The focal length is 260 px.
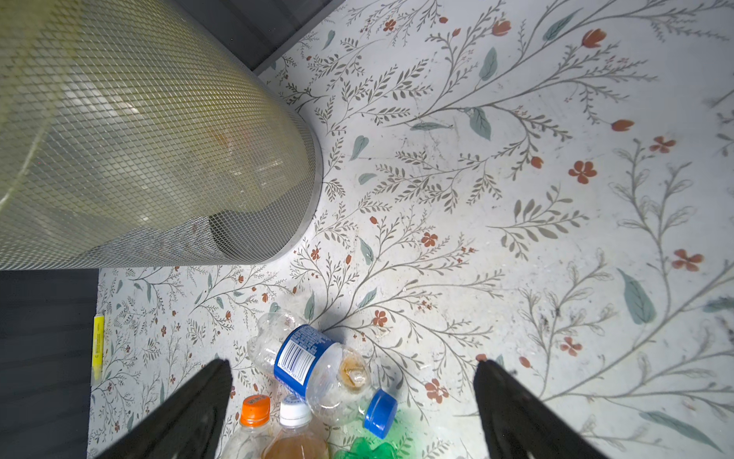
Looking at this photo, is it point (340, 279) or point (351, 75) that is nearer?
point (340, 279)

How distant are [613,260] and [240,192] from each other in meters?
0.305

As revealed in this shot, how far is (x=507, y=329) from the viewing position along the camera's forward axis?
0.219 meters

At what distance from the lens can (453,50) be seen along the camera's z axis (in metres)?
0.274

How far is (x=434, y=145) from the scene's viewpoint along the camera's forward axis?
0.270 meters

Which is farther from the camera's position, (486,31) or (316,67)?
(316,67)

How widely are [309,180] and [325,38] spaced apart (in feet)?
0.678

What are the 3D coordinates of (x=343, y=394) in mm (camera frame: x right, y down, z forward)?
(-21, 135, 230)

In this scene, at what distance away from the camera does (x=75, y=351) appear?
557 millimetres

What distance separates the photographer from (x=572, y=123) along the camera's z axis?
0.219 meters

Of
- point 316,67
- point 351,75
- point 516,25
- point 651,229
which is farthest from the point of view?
point 316,67

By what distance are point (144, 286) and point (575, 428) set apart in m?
0.653

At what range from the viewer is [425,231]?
26.0cm

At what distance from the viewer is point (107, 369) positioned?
1.659 ft

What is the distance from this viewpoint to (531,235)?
0.724ft

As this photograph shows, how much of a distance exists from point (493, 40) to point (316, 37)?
24.4 cm

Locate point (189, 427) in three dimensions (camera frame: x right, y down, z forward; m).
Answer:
(-0.052, 0.054, 0.074)

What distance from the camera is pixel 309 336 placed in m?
0.256

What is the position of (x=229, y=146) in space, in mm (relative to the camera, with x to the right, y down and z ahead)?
(-116, -65, 213)

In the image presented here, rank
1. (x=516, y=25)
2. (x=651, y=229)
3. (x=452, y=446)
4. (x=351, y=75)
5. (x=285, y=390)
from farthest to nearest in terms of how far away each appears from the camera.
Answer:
(x=351, y=75), (x=285, y=390), (x=516, y=25), (x=452, y=446), (x=651, y=229)

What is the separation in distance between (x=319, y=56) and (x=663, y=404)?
0.458 meters

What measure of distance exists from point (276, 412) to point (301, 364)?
0.417 ft
